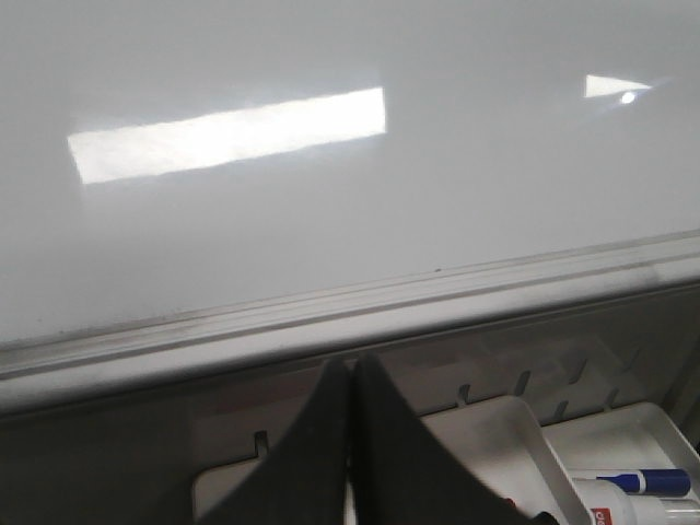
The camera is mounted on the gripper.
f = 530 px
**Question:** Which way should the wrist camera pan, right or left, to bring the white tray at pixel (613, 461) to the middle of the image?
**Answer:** right

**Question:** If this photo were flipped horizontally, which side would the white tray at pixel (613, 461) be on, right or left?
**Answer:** left

